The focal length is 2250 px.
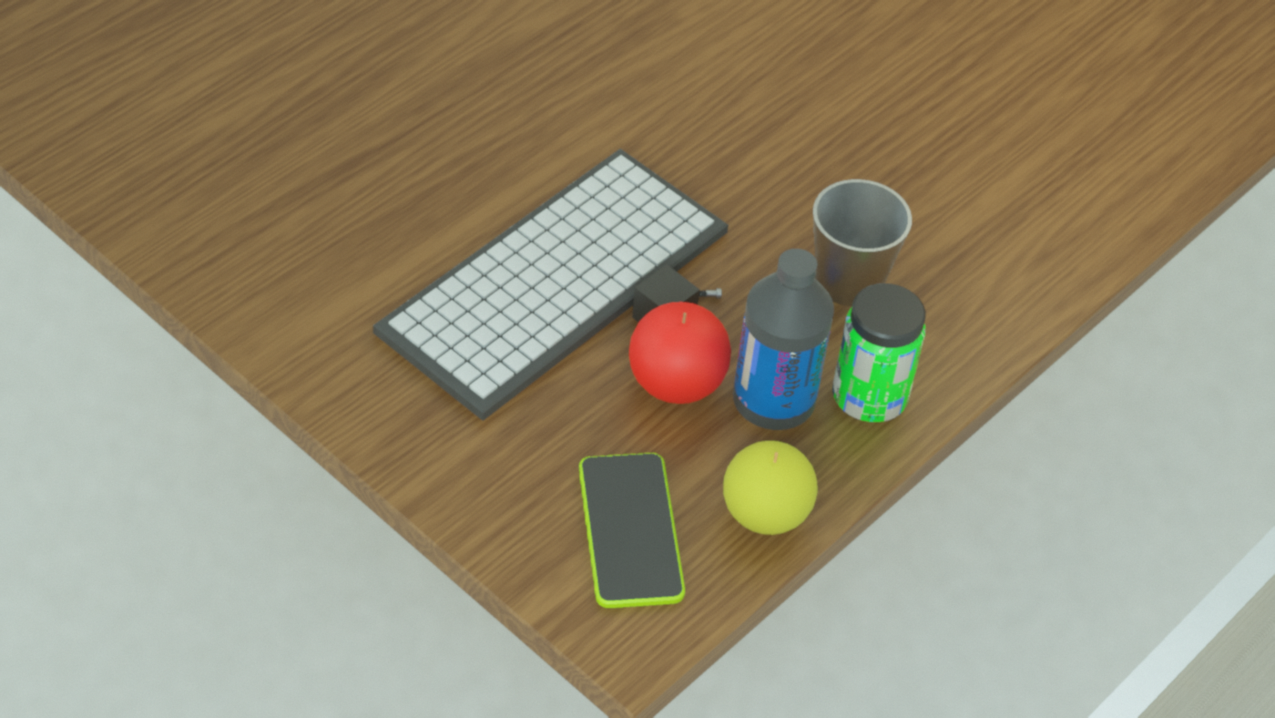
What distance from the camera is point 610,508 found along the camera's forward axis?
1.764m

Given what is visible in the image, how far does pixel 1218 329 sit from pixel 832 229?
3.323 ft

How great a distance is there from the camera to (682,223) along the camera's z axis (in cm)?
195.8

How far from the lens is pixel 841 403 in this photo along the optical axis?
1.842 metres

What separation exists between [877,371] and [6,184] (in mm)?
787

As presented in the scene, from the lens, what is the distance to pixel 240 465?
2.552m

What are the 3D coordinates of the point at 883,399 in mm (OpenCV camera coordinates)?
(199, 33, 1818)

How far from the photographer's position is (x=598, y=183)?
6.493 ft

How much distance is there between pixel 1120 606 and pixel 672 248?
2.785 ft

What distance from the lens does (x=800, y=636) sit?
2452 mm

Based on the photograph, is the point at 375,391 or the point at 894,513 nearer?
the point at 375,391

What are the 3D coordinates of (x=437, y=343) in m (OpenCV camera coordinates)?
(-0.165, -0.012, 1.850)

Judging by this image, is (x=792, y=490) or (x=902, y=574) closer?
(x=792, y=490)

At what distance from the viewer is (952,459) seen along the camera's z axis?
2.622m

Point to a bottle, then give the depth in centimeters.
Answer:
[783,344], 175.4 centimeters

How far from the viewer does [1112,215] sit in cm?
201.8

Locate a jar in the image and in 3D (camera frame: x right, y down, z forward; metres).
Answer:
[879,353], at (0.191, -0.005, 1.776)

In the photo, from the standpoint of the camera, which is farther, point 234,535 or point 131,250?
point 234,535

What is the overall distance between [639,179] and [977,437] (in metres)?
0.811
